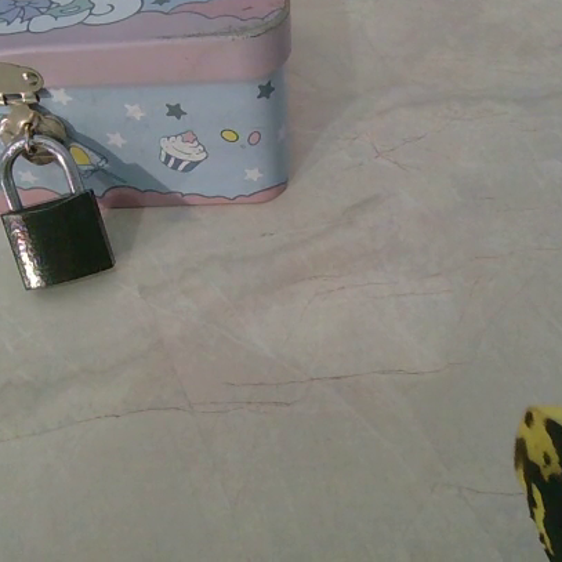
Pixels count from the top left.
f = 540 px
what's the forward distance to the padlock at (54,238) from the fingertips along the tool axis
It's 96 millimetres.
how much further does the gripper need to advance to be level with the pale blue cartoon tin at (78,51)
99 millimetres more.
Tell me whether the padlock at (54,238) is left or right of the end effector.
Easy: left.
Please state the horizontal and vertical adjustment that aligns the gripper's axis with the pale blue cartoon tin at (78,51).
The gripper should go 49 millimetres left and 50 millimetres up.
